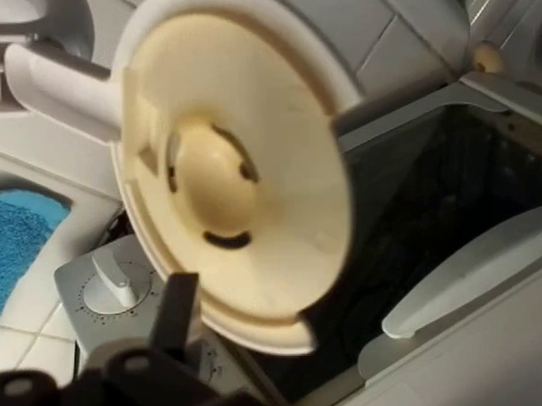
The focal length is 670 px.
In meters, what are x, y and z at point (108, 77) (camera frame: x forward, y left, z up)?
(0.204, 0.050, 0.038)

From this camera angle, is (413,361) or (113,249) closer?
(413,361)

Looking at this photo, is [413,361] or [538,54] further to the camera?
[538,54]

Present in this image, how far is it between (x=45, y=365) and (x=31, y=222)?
127 millimetres

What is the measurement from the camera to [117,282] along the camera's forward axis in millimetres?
375

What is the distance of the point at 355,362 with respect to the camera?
35.6 cm

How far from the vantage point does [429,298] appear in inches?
13.23

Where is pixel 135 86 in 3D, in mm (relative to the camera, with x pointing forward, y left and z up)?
(194, 39, 34)

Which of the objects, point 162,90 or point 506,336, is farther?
point 506,336

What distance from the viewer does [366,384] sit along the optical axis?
0.327 metres

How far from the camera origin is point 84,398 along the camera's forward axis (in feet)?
0.369

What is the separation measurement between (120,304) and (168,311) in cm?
25.4

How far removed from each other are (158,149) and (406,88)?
371 mm

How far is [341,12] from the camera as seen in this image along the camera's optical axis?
1.504ft

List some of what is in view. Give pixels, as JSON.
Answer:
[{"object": "lid", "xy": [269, 163]}]

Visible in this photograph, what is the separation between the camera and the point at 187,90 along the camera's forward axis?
7.19 inches

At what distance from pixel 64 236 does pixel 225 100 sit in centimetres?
28.0

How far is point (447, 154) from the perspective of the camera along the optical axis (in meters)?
0.533
